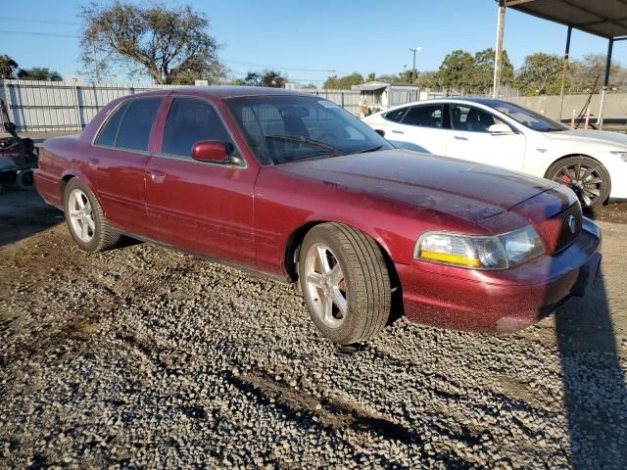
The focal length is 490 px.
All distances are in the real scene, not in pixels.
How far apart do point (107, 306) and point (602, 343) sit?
3270 mm

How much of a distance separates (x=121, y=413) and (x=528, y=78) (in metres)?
57.8

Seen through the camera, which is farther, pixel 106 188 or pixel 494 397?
pixel 106 188

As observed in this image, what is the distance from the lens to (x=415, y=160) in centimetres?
363

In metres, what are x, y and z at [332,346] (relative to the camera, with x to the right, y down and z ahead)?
(0.12, 0.67, 2.97)

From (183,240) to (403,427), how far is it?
225cm

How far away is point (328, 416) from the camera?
232cm

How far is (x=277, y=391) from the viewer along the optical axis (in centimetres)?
253

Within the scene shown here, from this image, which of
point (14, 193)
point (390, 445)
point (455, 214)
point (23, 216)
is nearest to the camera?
point (390, 445)

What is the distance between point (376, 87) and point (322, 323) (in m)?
29.3

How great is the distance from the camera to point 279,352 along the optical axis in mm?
2902

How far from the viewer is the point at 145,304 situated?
3.61m

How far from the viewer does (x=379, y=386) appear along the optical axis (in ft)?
8.38

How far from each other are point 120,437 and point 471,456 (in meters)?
1.52

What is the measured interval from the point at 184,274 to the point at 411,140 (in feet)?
14.3

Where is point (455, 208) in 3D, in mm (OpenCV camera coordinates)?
(754, -143, 2619)

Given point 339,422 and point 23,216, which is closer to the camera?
point 339,422

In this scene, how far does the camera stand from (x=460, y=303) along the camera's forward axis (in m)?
2.52

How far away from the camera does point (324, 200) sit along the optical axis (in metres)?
2.89

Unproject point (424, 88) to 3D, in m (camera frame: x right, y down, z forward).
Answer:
(11.39, -15.00, 50.38)

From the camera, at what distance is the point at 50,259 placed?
4.62m

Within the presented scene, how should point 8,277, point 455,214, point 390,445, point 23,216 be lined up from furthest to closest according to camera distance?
1. point 23,216
2. point 8,277
3. point 455,214
4. point 390,445

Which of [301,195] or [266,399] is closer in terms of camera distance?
[266,399]
